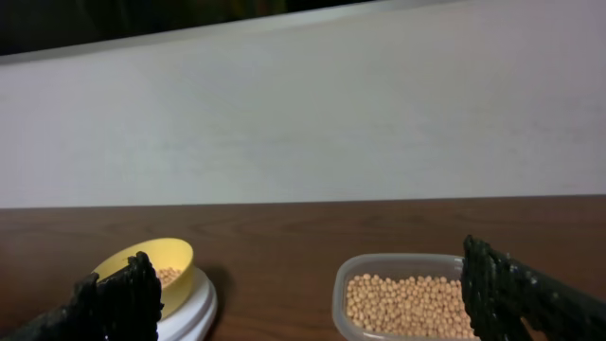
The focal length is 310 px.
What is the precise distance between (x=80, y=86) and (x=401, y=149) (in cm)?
69.3

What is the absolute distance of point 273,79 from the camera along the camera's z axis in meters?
0.591

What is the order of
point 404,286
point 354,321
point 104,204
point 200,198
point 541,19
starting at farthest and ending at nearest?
point 104,204 → point 200,198 → point 541,19 → point 404,286 → point 354,321

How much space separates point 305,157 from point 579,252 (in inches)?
17.93

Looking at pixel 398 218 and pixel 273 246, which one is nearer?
pixel 273 246

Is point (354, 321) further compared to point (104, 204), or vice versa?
point (104, 204)

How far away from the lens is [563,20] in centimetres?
49.0

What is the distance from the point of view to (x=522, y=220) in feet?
1.691

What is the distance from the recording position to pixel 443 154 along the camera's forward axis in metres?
0.591

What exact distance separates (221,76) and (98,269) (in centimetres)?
39.5

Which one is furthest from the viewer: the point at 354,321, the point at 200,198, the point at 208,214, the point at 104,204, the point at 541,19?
the point at 104,204

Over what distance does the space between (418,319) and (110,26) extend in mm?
771

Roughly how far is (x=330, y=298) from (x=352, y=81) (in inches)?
14.86

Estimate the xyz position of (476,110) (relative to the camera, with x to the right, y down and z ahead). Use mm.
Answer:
(321, -107, 555)

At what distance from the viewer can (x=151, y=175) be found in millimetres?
707

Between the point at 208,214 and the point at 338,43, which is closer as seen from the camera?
the point at 338,43

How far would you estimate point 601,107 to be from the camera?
522 millimetres

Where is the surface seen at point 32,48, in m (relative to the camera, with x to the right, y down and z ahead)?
(-0.607, -0.273, 0.691)

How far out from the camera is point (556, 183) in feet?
1.891

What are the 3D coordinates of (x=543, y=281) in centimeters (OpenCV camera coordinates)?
(5.5, 2.5, 6.8)

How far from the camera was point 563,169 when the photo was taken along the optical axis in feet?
1.856

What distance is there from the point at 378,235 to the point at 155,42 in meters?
0.563

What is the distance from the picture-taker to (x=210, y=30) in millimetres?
590
